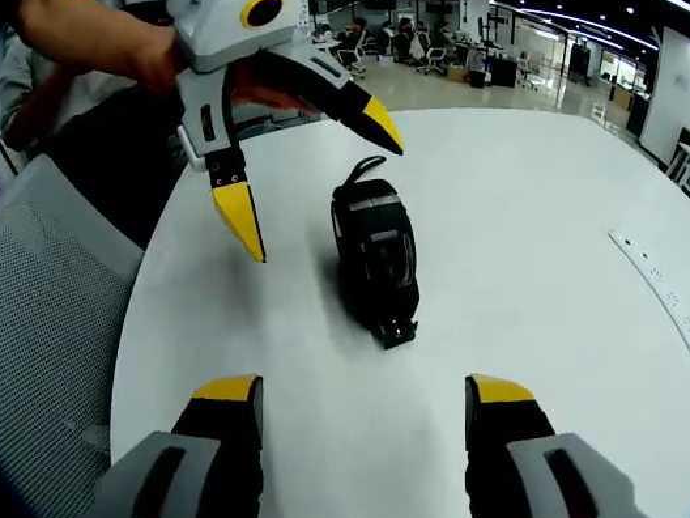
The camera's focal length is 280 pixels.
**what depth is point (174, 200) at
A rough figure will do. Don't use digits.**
Three hundred sixty-eight millimetres

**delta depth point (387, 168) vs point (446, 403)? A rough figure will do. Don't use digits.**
One hundred ninety-eight millimetres

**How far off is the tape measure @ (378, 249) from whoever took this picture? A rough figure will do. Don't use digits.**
One hundred sixty-four millimetres

